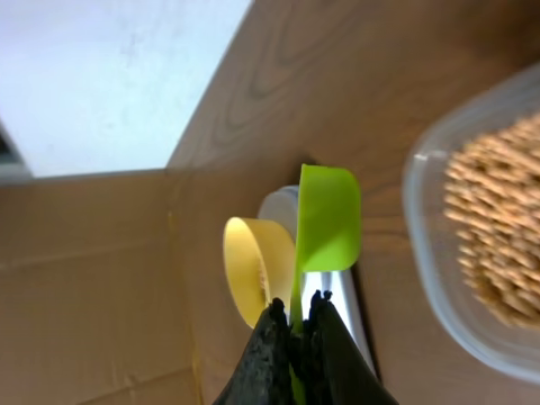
Could you estimate how far the spot at (152, 187) is from the camera, in inches? Answer: ~44.6 inches
camera to the spot at (378, 83) longer than camera to the spot at (431, 55)? Reply YES or NO. Answer: YES
The spot at (213, 158) is how far from the camera, in inches? Answer: ~27.6 inches
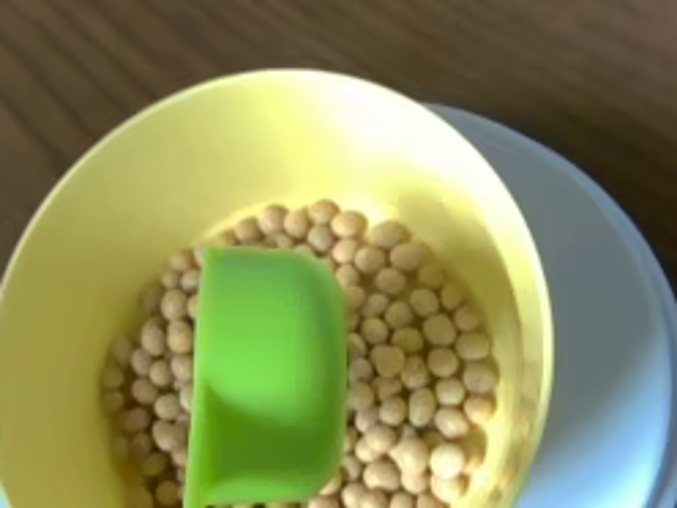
Could you estimate how far the spot at (580, 137) is from the camera, in inches? Answer: ~10.1 inches
camera to the spot at (424, 383) longer than camera to the spot at (318, 340)? Reply YES or NO. Answer: YES
The spot at (631, 301) is how far from the camera, in inches? Answer: ~8.0 inches
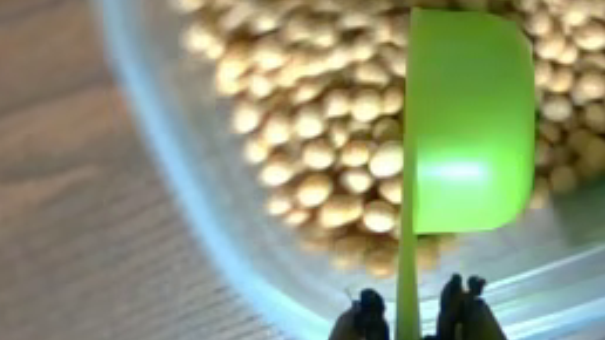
Could you estimate how far the spot at (123, 167) is from the camera, in inches? Answer: ~8.9 inches
camera to the spot at (554, 303) longer than camera to the spot at (24, 230)? Reply YES or NO. Answer: NO
The spot at (71, 109) is how far from the camera, in inches? Answer: ~8.8 inches
